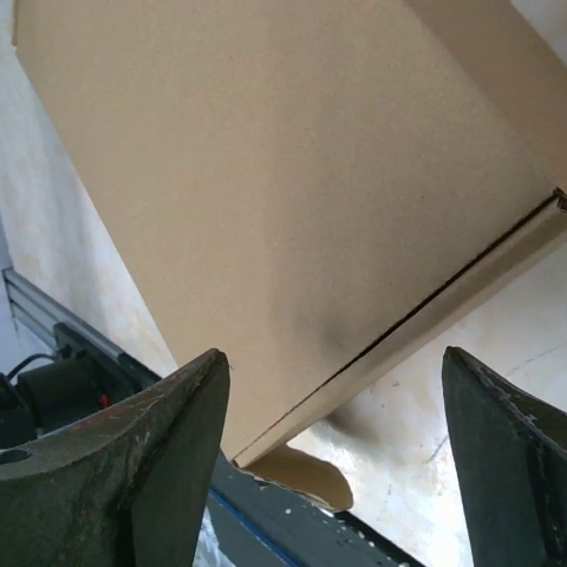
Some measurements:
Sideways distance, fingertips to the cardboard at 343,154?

0.1 inches right

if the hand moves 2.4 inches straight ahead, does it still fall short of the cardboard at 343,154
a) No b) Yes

a)

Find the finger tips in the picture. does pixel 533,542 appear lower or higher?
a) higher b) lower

b)

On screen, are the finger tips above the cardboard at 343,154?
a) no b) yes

a)

